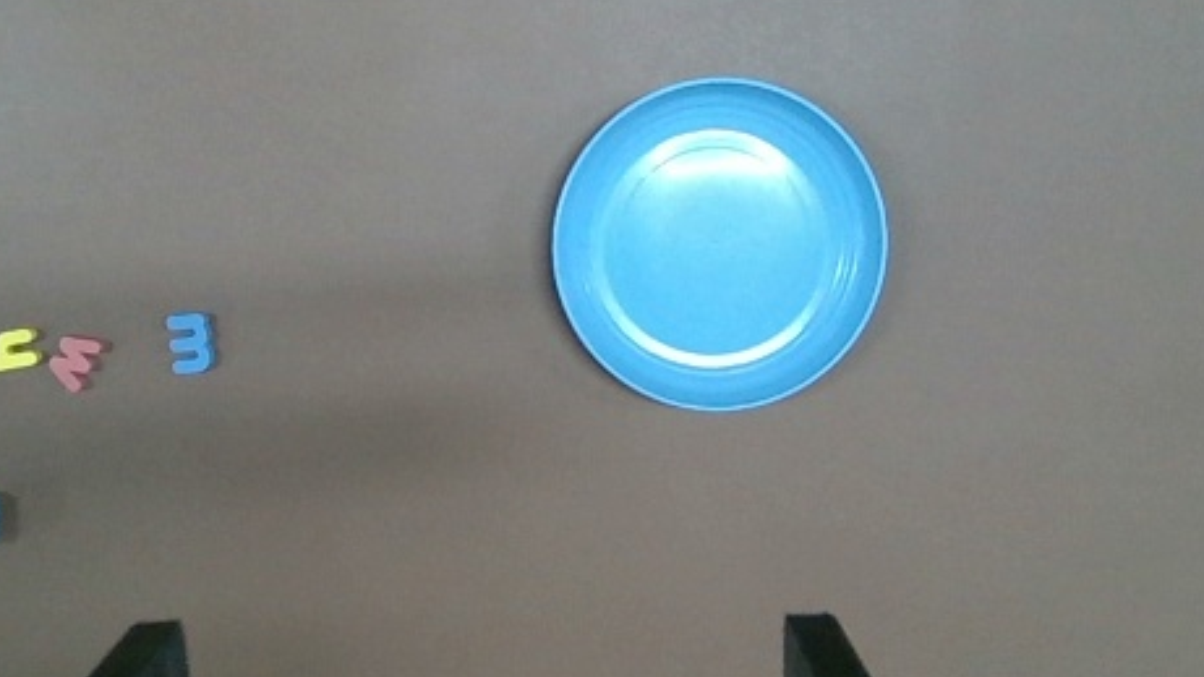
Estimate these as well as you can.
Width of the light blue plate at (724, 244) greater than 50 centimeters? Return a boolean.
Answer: False
